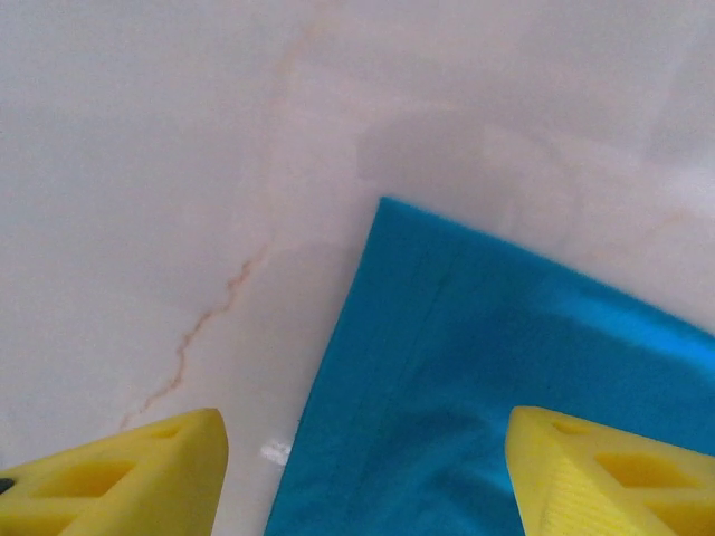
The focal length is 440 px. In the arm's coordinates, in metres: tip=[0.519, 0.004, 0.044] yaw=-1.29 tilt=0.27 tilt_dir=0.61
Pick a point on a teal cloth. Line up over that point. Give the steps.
Teal cloth: pixel (463, 328)
Where the gripper would land: (371, 390)
Gap right in the picture ≈ 0.021 m
Gap up in the picture ≈ 0.017 m
Picture right, in the arm's axes = (cos(yaw), sin(yaw)) = (cos(-1.29), sin(-1.29)) = (0.277, -0.961)
Picture up, in the arm's axes = (-sin(yaw), cos(yaw)) = (0.961, 0.277)
Move = gap right × picture right + gap up × picture up = 0.021 × (0.277, -0.961) + 0.017 × (0.961, 0.277) = (0.022, -0.015) m
New position = tip + move = (0.519, 0.004) + (0.022, -0.015) = (0.541, -0.011) m
Distance to move = √(0.022² + (-0.015)²) = 0.027 m
Lined up before moving (within 0.02 m)? 0.027 ≥ 0.02, so no
